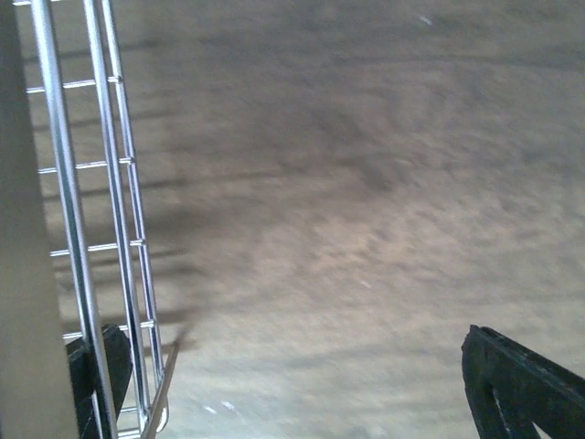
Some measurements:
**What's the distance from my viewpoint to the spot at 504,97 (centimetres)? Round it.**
15

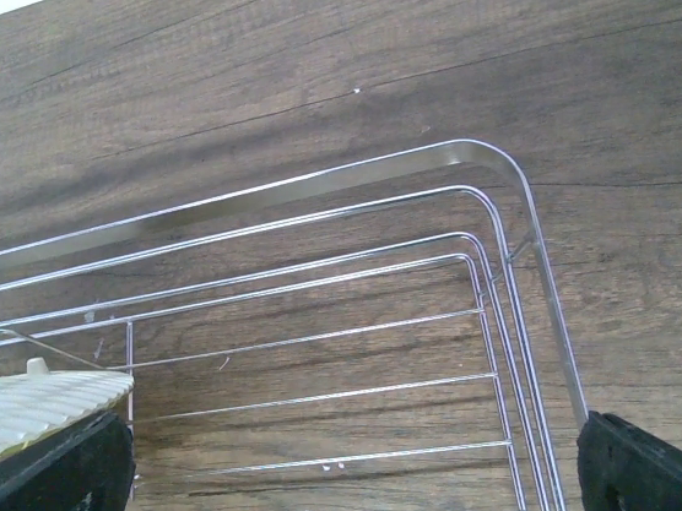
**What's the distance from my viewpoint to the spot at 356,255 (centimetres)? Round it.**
28

